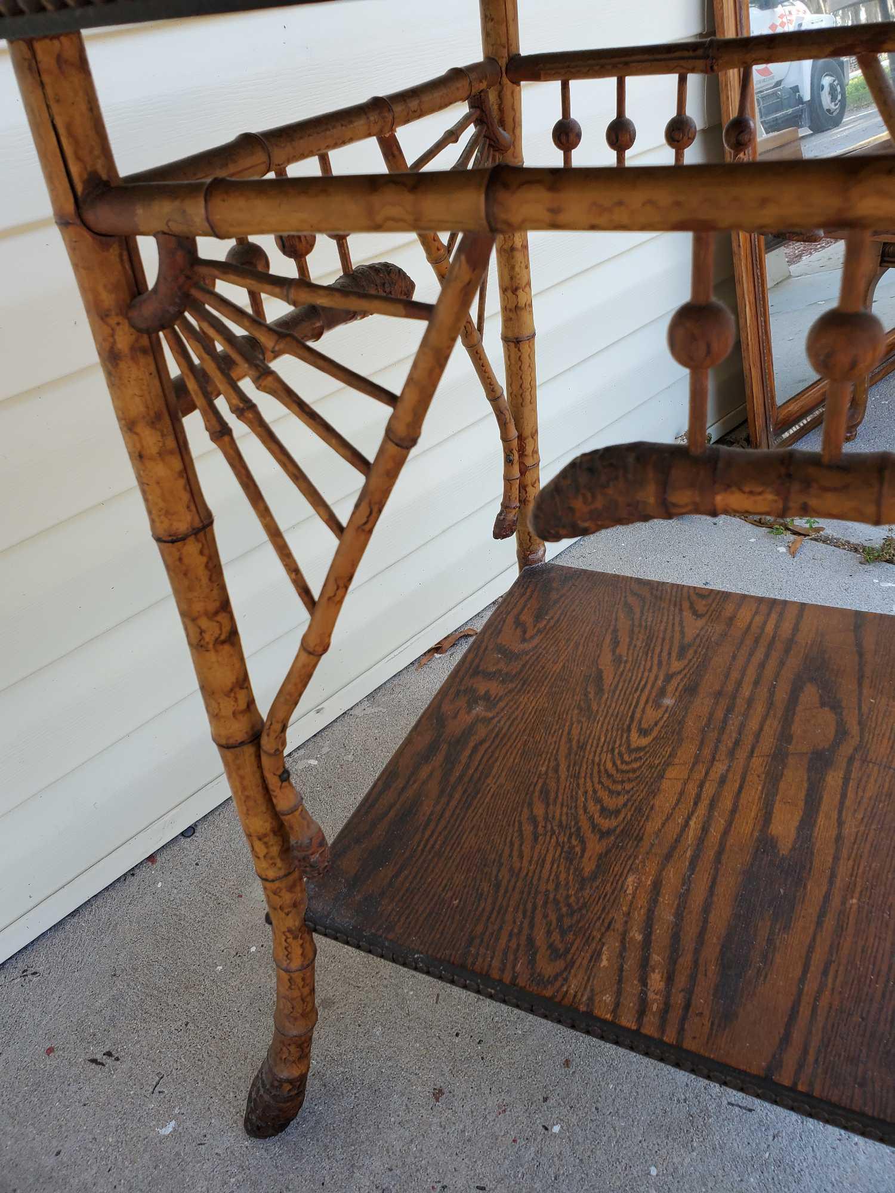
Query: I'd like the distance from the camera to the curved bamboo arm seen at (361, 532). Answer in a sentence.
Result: The depth is 32.0 in.
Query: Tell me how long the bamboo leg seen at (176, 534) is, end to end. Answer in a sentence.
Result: That's around 25.1 in.
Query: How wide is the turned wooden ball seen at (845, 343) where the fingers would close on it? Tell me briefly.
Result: Just about 1.3 in.
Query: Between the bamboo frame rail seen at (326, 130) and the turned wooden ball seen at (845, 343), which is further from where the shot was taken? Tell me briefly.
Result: The bamboo frame rail, I'd say.
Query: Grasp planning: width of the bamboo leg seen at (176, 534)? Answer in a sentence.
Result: It measures about 1.2 in.
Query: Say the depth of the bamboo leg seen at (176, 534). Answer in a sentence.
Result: It's roughly 33.8 in from the lens.
